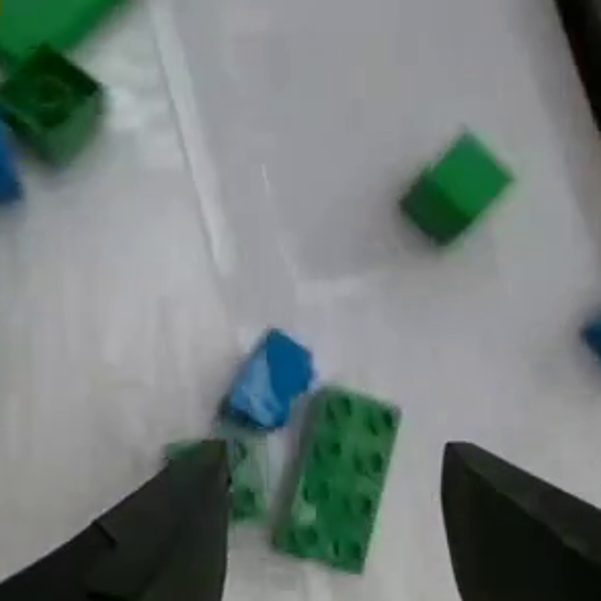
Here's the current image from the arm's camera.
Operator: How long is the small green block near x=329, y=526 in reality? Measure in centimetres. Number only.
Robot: 6.2
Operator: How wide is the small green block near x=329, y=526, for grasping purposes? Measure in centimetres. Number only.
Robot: 3.2
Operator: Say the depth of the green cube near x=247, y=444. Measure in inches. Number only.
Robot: 9.9
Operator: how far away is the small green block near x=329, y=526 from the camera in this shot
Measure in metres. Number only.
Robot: 0.244
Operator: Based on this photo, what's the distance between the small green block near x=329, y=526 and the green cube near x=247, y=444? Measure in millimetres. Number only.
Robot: 42
